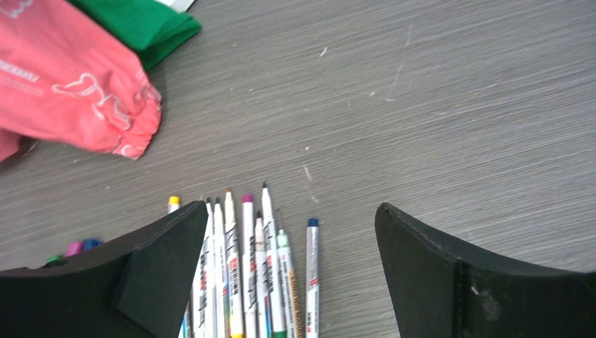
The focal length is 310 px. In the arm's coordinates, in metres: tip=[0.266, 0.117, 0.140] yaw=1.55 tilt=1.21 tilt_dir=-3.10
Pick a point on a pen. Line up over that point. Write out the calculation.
Pen: pixel (249, 278)
Spot straight below the gripper: (311, 238)
Offset right in the image ≈ -0.053 m
Offset up in the image ≈ -0.032 m
Image right, in the arm's axes = (cos(yaw), sin(yaw)) = (cos(1.55), sin(1.55)) = (0.021, 1.000)
Image up, in the arm's axes = (-sin(yaw), cos(yaw)) = (-1.000, 0.021)
Move = offset right × image right + offset up × image up = -0.053 × (0.021, 1.000) + (-0.032) × (-1.000, 0.021) = (0.031, -0.054) m
Target = tip + move = (0.266, 0.117) + (0.031, -0.054) = (0.297, 0.063) m
Length of the move = √(0.031² + (-0.054)²) = 0.062 m
Lined up before the move (within 0.02 m)? 0.062 ≥ 0.02, so no
